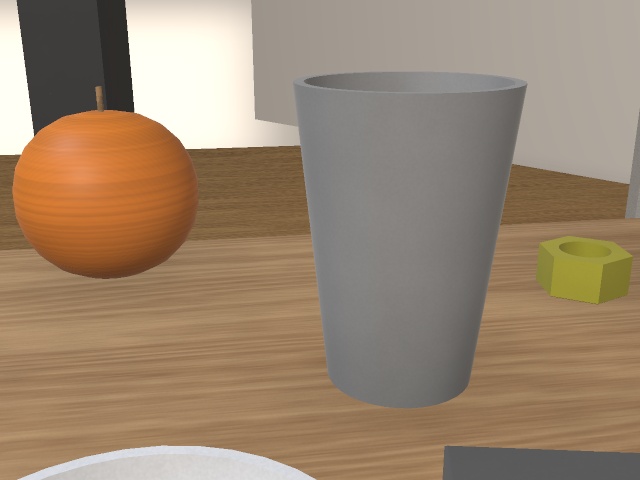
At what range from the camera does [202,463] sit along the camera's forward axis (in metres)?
0.15

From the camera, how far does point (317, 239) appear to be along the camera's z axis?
0.20 m

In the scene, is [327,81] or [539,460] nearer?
[539,460]

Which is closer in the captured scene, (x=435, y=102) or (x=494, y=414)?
(x=435, y=102)

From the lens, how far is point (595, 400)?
21.1 centimetres

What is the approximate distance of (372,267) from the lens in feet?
0.63

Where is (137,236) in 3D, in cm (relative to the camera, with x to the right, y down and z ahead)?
(-7.3, -0.1, 28.0)

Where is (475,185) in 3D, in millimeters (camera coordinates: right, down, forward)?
(41, -14, 184)

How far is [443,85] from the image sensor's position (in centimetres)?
22.6

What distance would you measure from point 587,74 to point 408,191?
3.61m

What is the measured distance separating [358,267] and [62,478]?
3.57 inches

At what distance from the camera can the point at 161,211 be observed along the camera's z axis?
0.929ft

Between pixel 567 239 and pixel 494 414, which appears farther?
pixel 567 239

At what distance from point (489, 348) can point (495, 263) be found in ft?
0.29

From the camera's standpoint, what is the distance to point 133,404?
21.0 cm

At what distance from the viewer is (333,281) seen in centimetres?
20.2

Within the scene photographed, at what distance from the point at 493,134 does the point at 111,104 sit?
1460 mm
